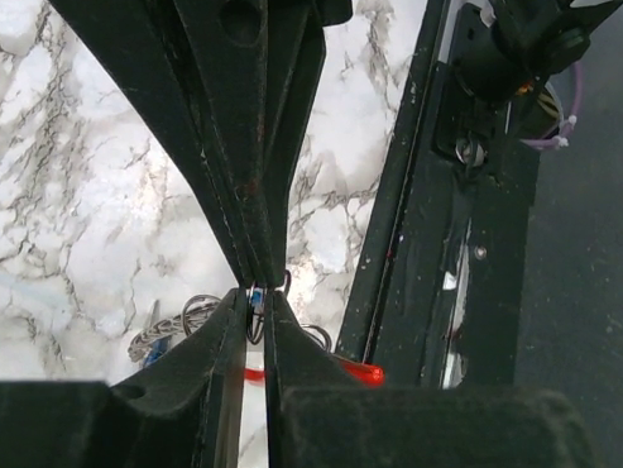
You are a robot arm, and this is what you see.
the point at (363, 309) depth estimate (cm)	39.7
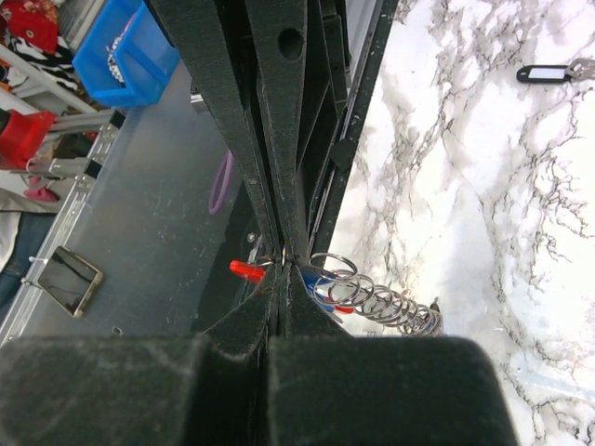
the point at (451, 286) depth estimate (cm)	32.5
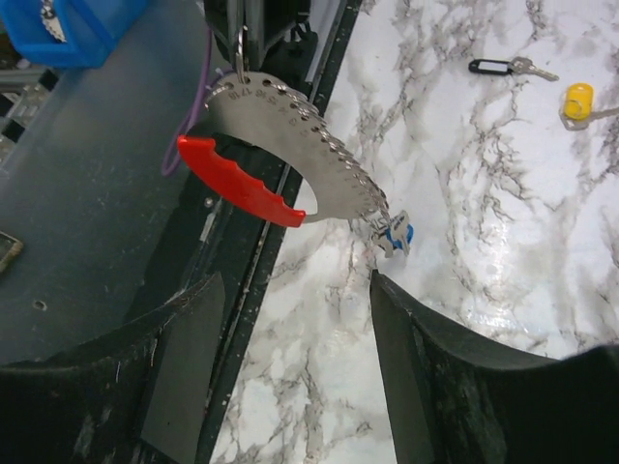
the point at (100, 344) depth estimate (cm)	8.5
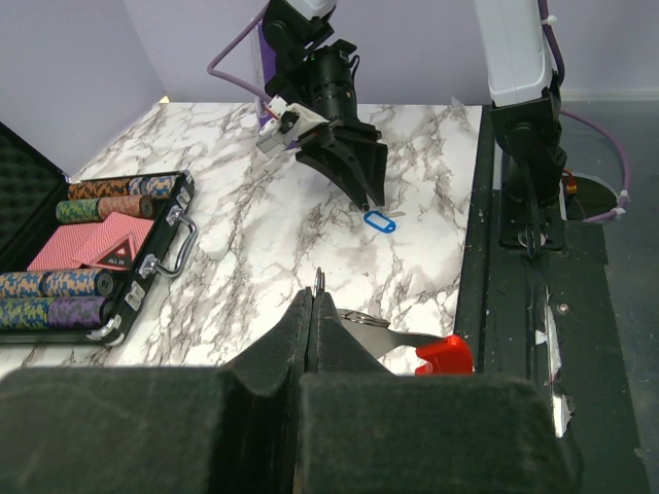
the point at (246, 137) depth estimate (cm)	75.3
